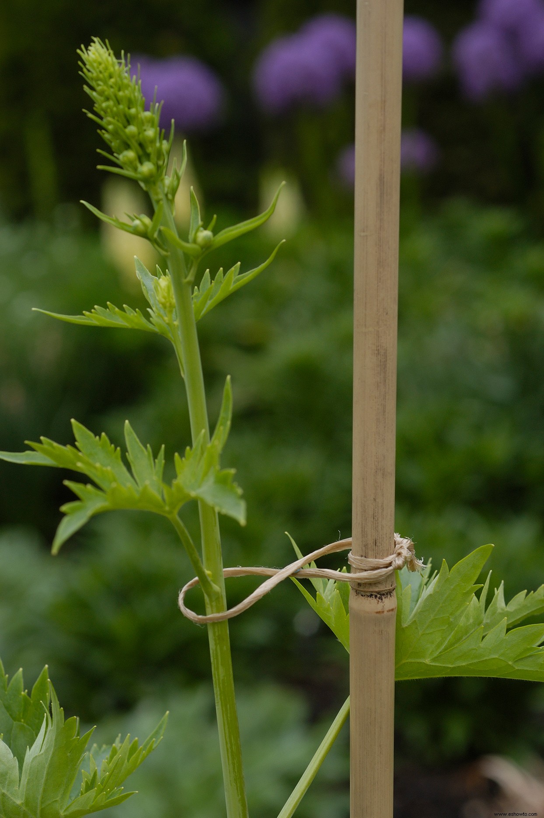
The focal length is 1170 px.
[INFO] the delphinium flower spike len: 5.0 centimetres
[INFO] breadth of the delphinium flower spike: 1.9 centimetres
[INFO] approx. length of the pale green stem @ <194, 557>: 2.7 centimetres
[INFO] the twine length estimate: 8.1 centimetres
